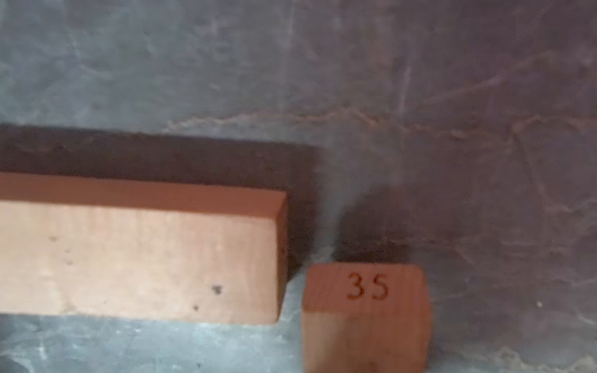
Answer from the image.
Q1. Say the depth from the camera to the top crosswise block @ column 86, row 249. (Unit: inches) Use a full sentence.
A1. From the viewpoint of this photo, the top crosswise block @ column 86, row 249 is 3.1in away.

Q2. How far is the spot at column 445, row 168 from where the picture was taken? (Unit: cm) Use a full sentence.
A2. Relative to the camera, the spot at column 445, row 168 sits at a depth of 7.9cm.

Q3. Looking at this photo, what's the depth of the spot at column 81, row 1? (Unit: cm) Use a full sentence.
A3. Relative to the camera, the spot at column 81, row 1 sits at a depth of 7.9cm.

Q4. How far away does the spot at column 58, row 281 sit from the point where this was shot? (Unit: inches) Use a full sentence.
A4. From where the picture was taken, the spot at column 58, row 281 is about 3.3in away.

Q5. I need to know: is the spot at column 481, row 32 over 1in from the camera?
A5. Yes

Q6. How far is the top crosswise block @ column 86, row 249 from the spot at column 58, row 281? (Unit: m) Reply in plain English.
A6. Straight-line distance, the top crosswise block @ column 86, row 249 to the spot at column 58, row 281: 0.011m.

